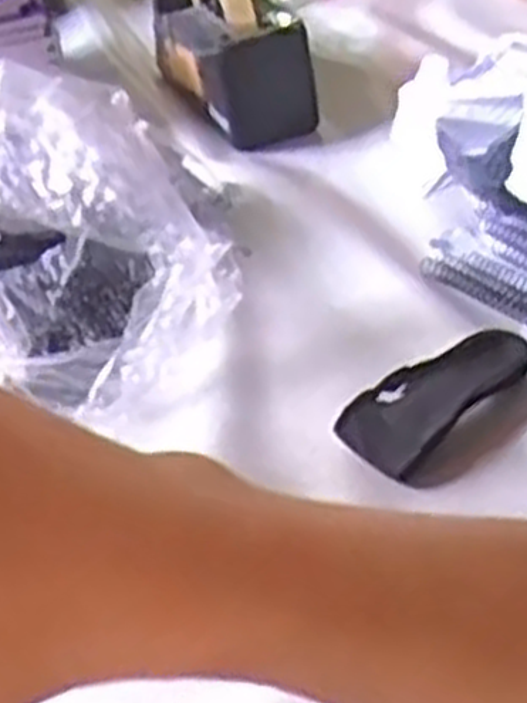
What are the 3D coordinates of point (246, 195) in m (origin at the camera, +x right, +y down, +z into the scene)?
(-0.011, -0.113, 0.839)

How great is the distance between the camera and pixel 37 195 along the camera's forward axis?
71.3 centimetres

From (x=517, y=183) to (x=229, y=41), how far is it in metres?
0.275

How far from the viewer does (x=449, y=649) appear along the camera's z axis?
8.01 inches

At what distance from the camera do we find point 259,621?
0.183 m

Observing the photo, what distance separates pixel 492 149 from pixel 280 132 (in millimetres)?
217

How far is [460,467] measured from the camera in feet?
1.930

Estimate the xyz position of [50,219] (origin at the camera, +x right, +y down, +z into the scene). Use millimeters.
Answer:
(-129, -79, 721)

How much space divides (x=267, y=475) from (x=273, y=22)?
0.411 m

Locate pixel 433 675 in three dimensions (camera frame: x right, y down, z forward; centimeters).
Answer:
(3.2, 6.2, 20.7)

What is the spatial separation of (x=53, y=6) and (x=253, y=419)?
26.16 inches

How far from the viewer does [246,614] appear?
18.2 cm

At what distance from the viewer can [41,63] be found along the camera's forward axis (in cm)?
91.2

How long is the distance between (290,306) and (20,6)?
35.6cm

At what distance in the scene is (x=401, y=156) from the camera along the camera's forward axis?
800 millimetres

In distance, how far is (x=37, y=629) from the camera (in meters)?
0.164

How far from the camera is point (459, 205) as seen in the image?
2.571 feet
